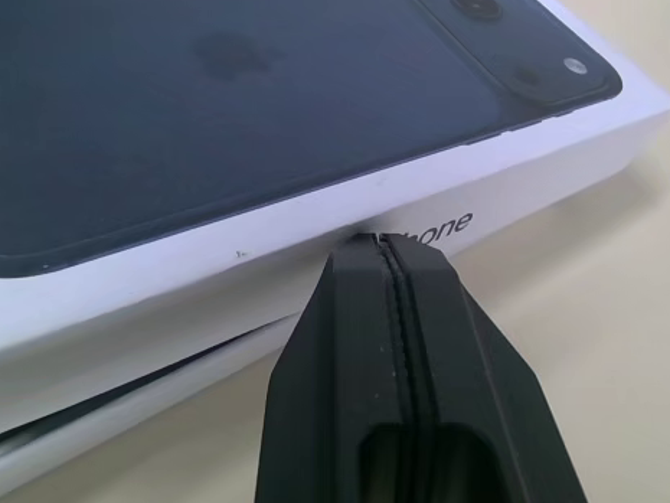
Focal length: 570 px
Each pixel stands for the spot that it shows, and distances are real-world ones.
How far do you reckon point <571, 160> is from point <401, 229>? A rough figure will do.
around 51 millimeters
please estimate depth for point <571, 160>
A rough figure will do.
around 128 millimeters
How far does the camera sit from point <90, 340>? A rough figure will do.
around 76 millimeters
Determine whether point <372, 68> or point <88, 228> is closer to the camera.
point <88, 228>
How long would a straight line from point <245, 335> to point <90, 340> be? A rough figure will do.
around 32 millimeters
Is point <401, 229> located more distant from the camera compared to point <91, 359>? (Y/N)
Y
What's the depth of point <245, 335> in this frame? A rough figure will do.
around 104 millimeters
